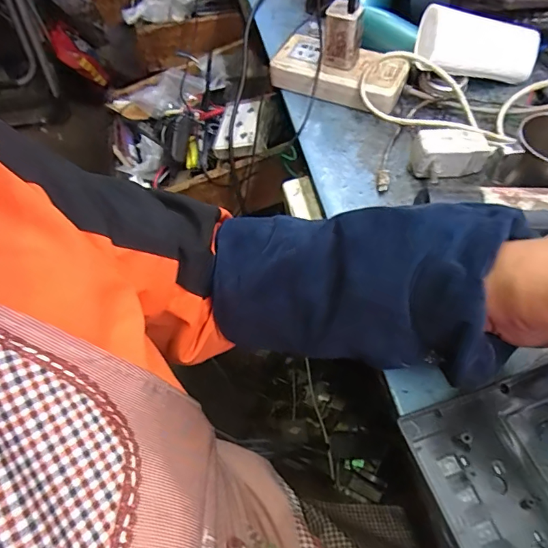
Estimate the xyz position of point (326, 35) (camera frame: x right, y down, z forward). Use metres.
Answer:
(0.056, -0.254, 0.487)

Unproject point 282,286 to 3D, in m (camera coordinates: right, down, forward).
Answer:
(0.006, 0.009, 0.333)

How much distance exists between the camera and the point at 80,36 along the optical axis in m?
1.70

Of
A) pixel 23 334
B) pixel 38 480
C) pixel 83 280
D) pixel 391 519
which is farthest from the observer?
pixel 391 519

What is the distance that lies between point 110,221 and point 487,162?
369 millimetres

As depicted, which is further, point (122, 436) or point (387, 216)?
point (387, 216)

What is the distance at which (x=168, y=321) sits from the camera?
0.39 metres

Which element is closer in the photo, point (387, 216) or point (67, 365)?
point (67, 365)

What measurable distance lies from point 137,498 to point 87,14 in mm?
1854

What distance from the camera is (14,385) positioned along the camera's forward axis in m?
0.20

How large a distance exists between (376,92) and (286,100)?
0.353 ft

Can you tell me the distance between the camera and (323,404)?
1.09m

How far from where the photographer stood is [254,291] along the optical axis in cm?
34.2

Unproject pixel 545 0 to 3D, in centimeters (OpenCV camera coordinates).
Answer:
(31.9, -32.2, 53.8)

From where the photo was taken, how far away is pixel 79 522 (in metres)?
0.20

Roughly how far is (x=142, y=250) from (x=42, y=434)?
14.7 centimetres

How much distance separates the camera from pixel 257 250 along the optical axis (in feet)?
1.16

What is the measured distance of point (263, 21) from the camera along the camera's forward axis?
0.65m

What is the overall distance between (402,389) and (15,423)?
25.3cm

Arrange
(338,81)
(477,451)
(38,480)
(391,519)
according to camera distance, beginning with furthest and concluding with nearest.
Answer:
(391,519), (338,81), (477,451), (38,480)

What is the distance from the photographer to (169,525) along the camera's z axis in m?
0.23

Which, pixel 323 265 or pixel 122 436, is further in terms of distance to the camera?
pixel 323 265

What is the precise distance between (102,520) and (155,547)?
0.095ft
